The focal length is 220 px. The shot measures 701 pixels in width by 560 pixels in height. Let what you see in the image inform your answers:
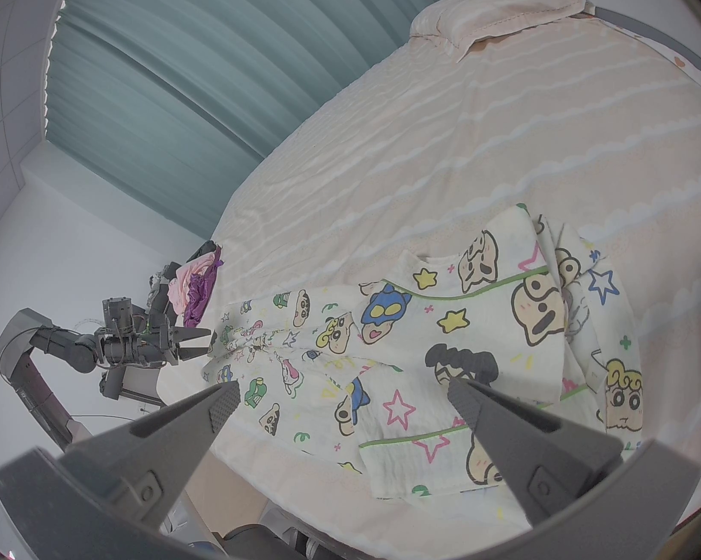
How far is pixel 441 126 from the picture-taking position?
281 millimetres

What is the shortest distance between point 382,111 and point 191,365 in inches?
34.10

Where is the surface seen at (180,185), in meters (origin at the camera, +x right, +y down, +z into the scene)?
(-1.660, -0.922, 1.708)

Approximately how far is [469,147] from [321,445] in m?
0.36

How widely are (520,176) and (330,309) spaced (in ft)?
0.83

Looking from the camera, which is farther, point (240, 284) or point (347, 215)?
point (240, 284)

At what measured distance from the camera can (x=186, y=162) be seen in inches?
58.85

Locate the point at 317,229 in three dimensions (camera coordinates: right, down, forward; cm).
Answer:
(-5.8, -8.8, 37.9)

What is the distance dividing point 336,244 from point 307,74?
4.644 ft

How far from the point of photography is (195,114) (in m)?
1.15

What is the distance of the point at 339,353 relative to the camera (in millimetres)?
198

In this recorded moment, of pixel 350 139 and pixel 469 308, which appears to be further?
pixel 350 139

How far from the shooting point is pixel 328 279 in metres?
0.30

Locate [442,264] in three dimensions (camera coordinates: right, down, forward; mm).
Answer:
(81, -13, 188)

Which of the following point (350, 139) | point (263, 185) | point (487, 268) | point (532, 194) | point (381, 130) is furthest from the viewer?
point (263, 185)

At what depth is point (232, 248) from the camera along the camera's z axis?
72.6 centimetres

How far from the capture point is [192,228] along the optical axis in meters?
2.26

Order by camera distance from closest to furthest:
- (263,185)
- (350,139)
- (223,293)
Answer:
(350,139)
(223,293)
(263,185)

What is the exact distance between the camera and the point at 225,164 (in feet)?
5.11

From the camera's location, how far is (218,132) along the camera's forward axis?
1.31 metres

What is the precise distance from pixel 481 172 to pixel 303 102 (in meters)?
1.50

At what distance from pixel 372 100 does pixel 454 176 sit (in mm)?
493

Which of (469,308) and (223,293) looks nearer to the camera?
(469,308)
